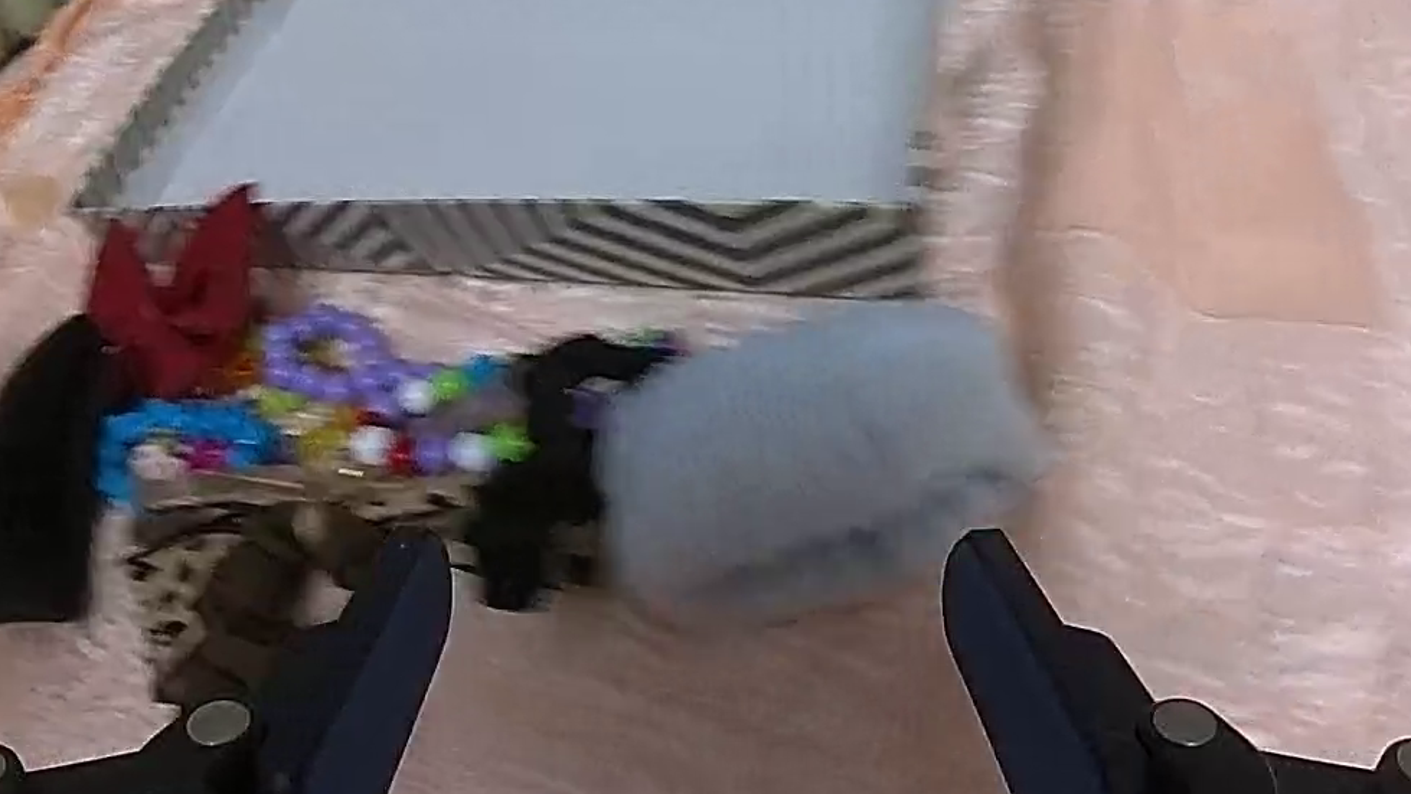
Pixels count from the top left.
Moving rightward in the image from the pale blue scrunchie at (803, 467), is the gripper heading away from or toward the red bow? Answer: Away from.
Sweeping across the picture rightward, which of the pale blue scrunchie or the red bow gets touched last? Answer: The pale blue scrunchie.
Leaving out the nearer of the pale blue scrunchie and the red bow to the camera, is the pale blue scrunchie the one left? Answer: No.
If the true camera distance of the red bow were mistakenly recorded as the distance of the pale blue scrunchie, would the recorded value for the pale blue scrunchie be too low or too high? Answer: Too high.
